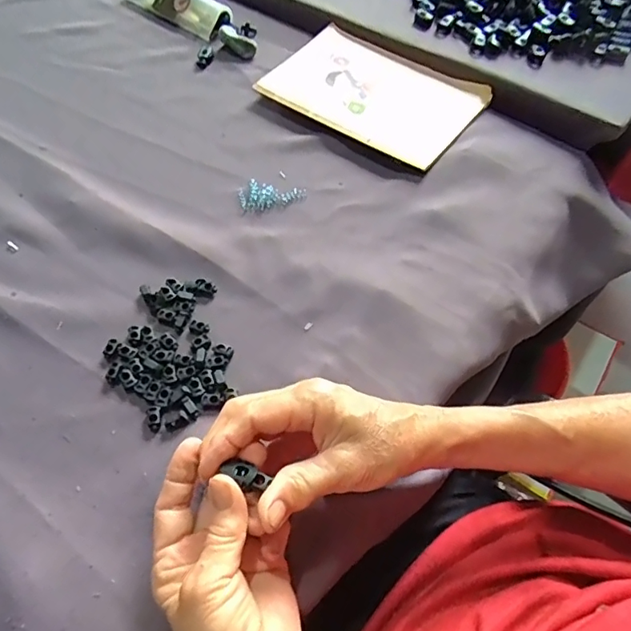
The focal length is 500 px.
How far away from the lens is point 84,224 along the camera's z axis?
442 millimetres

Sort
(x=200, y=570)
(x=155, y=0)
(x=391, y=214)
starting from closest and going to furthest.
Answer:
(x=200, y=570) → (x=391, y=214) → (x=155, y=0)

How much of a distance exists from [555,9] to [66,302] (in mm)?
586

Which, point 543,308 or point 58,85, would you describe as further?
point 58,85

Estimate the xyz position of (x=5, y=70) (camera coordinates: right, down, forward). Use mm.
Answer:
(-357, -283, 575)

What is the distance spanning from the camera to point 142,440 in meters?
0.340

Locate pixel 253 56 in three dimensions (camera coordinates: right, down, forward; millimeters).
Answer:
(-73, -303, 584)

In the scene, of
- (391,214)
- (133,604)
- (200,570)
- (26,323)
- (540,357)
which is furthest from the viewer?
(540,357)

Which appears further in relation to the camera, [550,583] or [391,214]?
[391,214]

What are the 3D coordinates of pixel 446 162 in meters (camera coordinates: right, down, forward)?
(0.124, -0.144, 0.471)

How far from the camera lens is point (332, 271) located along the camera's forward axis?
0.411 meters

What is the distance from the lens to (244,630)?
0.231 m

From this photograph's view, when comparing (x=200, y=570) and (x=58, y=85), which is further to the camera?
(x=58, y=85)

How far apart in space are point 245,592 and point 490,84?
0.512 metres

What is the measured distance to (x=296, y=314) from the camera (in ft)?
1.294

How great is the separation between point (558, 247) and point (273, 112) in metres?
0.314

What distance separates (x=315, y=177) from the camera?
0.479 m

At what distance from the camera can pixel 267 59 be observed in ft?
1.919

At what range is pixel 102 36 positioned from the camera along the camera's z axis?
60.6cm

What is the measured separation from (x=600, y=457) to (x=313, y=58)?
0.483 meters

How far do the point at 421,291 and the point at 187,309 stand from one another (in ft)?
0.608

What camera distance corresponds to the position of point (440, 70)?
540mm

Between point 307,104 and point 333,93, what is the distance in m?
0.033
